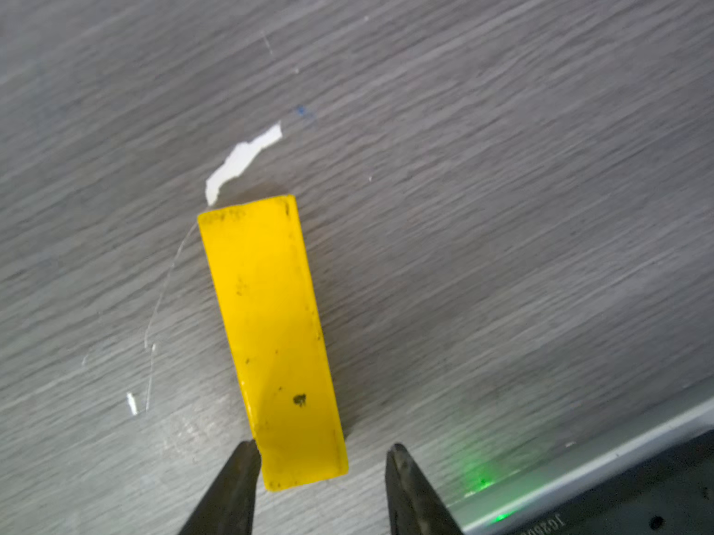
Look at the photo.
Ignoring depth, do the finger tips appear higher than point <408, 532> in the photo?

yes

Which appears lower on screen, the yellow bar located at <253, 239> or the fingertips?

the fingertips

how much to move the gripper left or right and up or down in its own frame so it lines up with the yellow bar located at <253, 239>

2.5 cm left, then 5.7 cm up

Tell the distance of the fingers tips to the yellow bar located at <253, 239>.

approx. 6.6 cm

